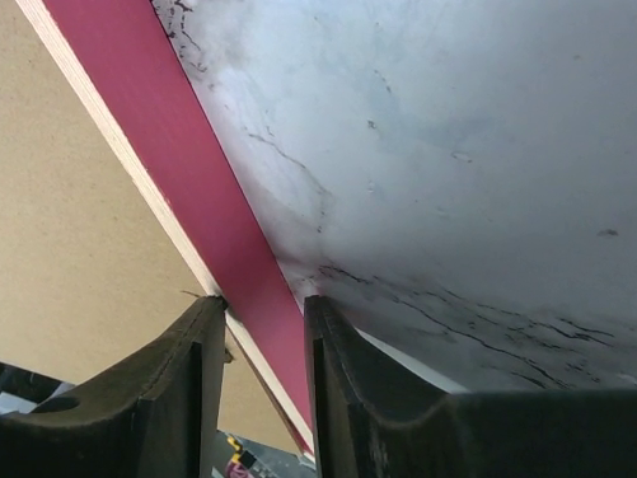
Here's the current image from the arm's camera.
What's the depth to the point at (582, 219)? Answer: 7cm
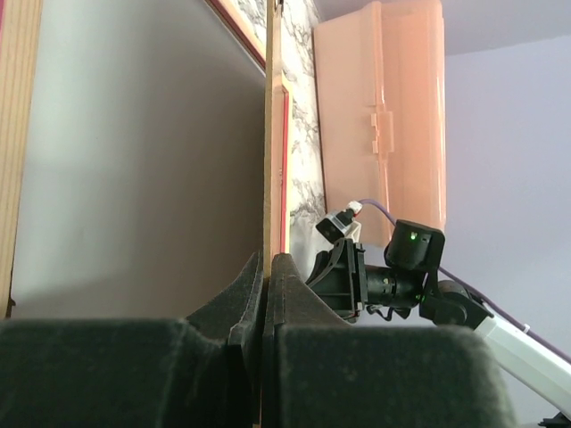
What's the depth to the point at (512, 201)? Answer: 77cm
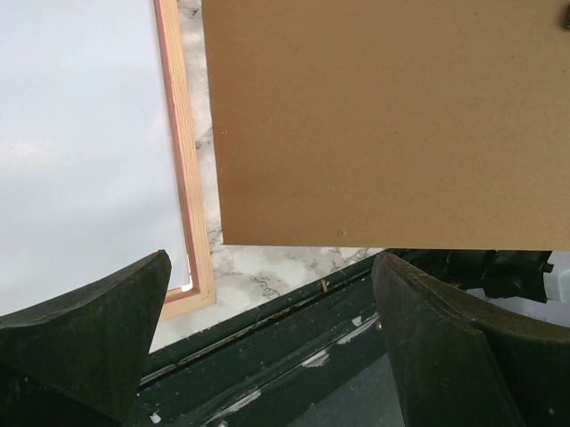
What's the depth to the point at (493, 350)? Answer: 6cm
